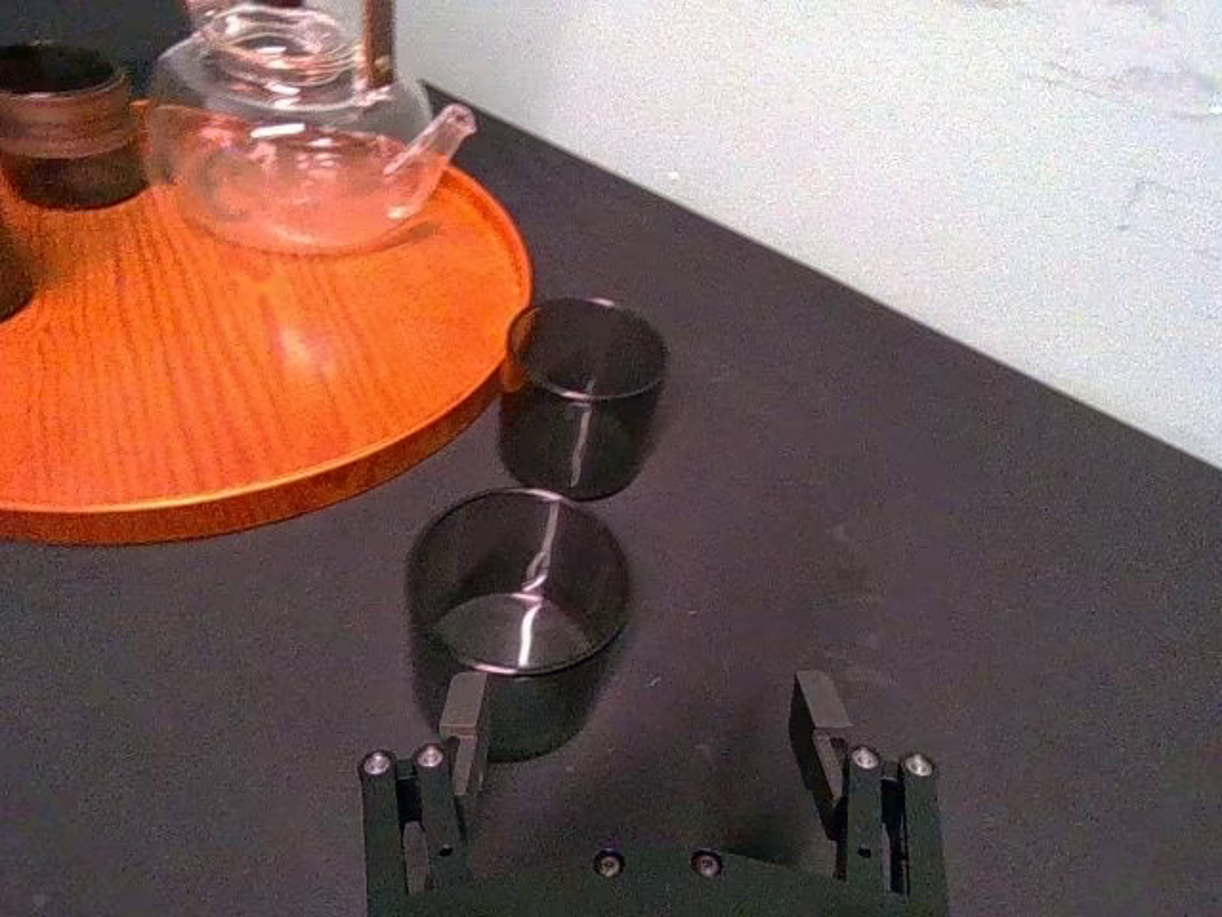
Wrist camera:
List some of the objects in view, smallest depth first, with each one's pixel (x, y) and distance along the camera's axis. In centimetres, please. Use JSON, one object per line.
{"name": "dark glass cup", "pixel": [526, 589], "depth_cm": 27.4}
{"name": "round wooden tray", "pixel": [163, 379], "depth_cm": 31.8}
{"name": "dark glass cup", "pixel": [583, 381], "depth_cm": 34.6}
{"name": "clear glass teapot", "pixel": [283, 125], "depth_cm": 35.0}
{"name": "dark brown cup", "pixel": [67, 125], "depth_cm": 36.1}

